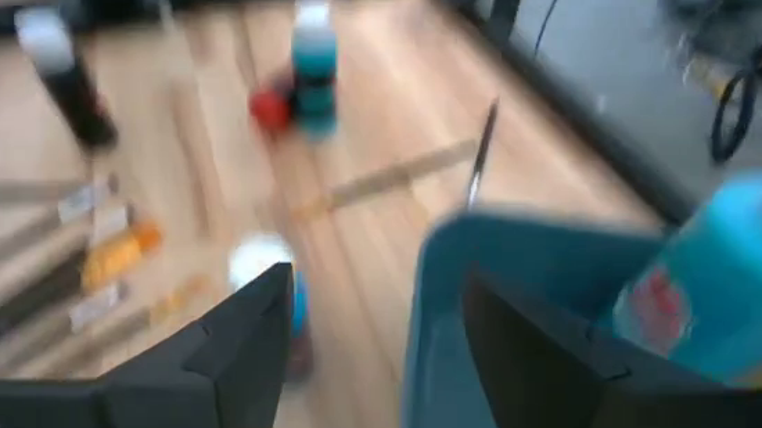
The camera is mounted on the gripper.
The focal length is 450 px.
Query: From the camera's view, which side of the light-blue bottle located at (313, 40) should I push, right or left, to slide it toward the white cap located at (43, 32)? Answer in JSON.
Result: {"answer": "right"}
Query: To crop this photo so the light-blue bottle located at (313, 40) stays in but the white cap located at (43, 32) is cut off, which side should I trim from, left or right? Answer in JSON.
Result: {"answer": "left"}
